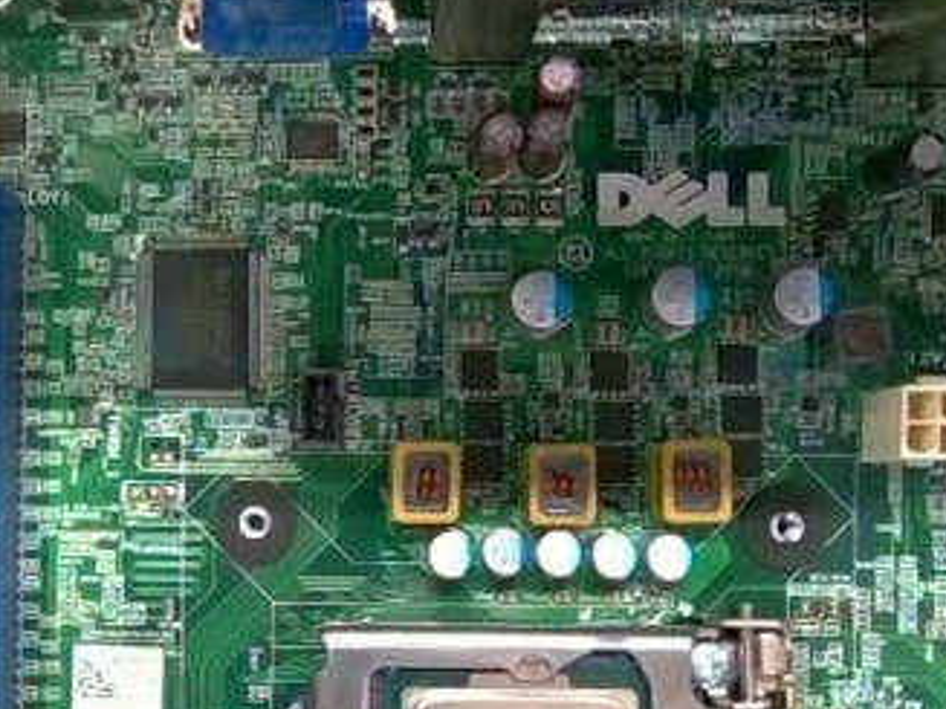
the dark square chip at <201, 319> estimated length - 21 mm
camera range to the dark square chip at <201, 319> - 163 mm
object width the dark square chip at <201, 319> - 15 mm
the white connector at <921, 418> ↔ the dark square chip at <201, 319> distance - 98 mm
